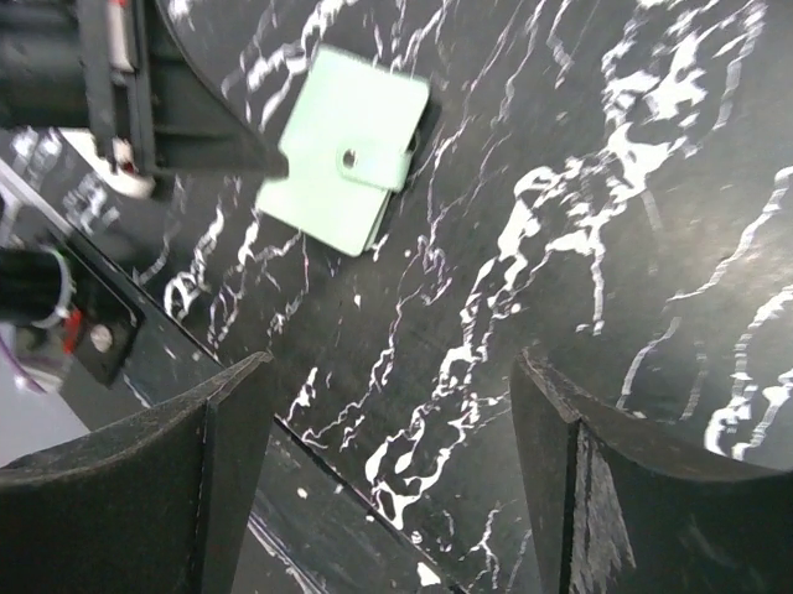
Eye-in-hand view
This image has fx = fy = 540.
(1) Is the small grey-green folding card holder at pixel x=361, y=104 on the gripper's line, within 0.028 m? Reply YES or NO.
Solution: NO
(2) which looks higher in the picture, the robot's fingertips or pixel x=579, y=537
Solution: the robot's fingertips
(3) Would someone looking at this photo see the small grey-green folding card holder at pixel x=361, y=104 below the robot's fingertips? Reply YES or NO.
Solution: NO
